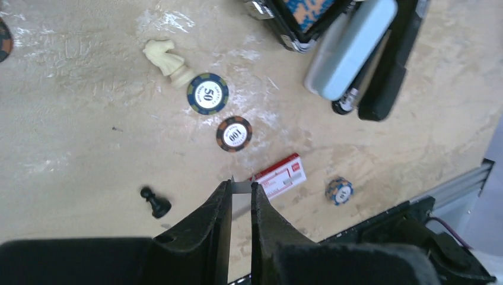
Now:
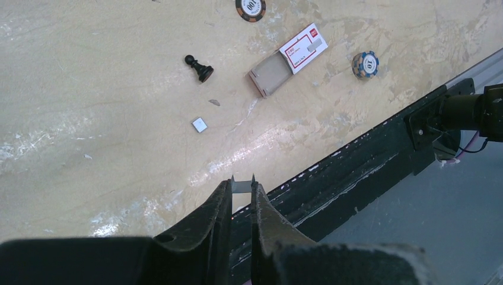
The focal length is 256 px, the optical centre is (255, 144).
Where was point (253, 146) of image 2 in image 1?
hidden
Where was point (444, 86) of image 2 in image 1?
[408, 202]
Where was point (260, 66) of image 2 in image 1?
hidden
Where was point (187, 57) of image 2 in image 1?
[144, 191]
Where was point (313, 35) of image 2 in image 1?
[294, 169]
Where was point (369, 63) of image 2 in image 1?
[343, 193]
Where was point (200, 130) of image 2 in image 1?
hidden
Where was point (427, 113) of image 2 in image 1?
[381, 228]
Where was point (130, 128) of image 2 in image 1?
hidden
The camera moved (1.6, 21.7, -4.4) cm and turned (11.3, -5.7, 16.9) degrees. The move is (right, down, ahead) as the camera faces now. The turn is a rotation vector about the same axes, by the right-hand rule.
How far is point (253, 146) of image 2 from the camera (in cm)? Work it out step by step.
Same point in image 1: hidden, so can't triangulate
Depth by eye ≈ 33.5 cm
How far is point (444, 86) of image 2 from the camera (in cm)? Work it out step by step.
Same point in image 1: (408, 202)
Lens distortion: small
With the camera's turn undone = (408, 202) rotated by (-11.3, 5.7, -16.9) degrees = (474, 205)
Disparity in y = 205 − 86 = 119 px
Pixels from centre = 205 − 144 = 61 px
Depth = (focal length × move down − pixels from centre × move ahead) ÷ disparity = (256 × 21.7 − 61 × (-4.4)) ÷ 119 = (5555.2 − (-268.4)) ÷ 119 = 5823.6 ÷ 119 = 48.9 cm
